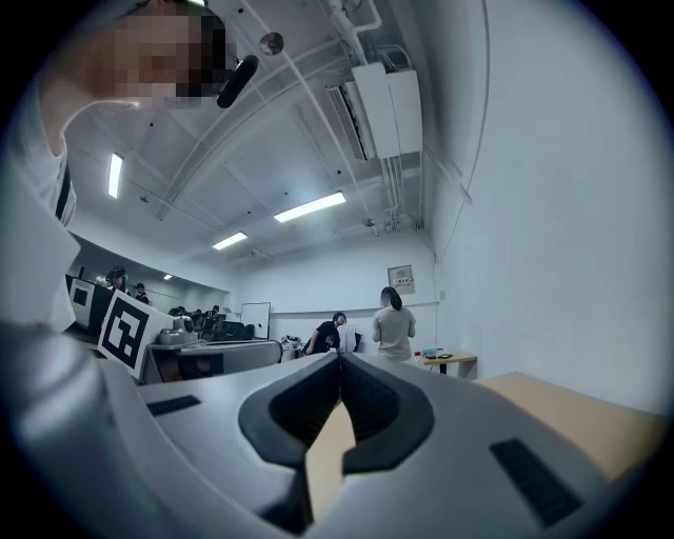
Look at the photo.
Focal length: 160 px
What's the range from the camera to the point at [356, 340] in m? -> 2.74 meters
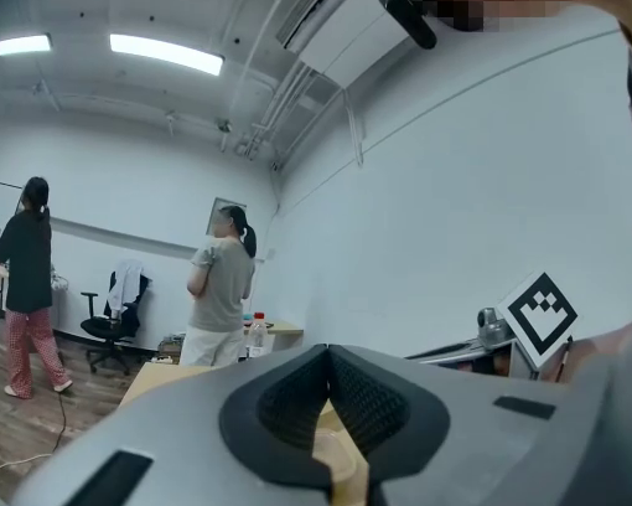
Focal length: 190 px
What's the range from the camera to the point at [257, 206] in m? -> 2.75 meters
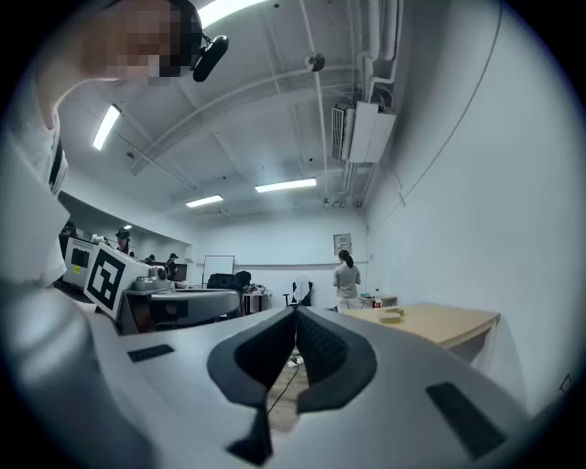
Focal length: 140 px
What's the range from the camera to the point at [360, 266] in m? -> 3.27 meters
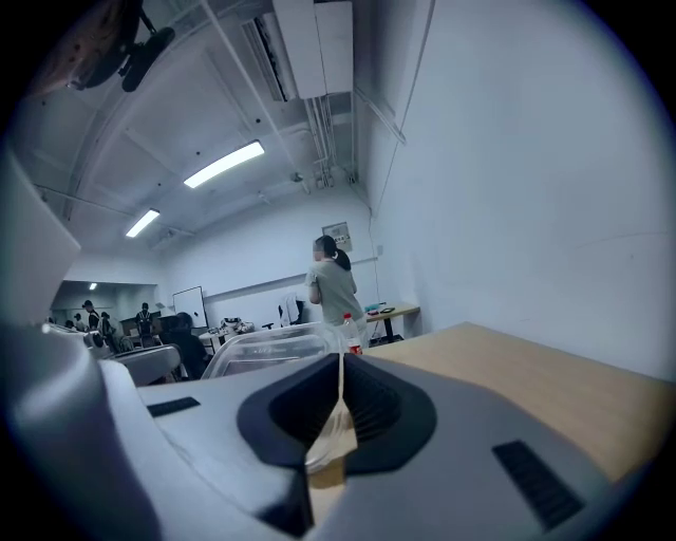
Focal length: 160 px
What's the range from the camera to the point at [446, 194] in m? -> 0.76 meters
